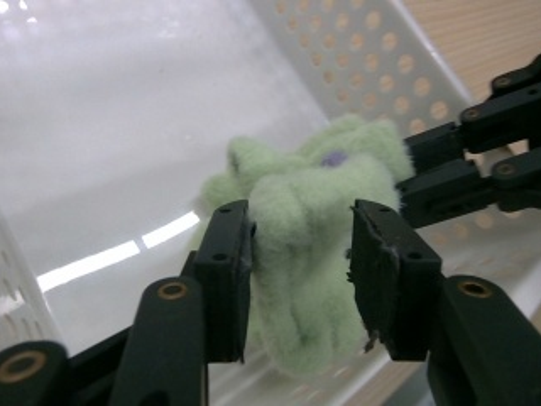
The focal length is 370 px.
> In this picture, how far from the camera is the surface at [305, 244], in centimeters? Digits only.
9.9
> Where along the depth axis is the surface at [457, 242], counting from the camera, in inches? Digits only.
8.1
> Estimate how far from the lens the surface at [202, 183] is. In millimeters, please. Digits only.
203
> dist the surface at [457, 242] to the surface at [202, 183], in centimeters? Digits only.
14.7
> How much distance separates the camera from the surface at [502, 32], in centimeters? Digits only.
39.2
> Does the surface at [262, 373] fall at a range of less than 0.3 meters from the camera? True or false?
true
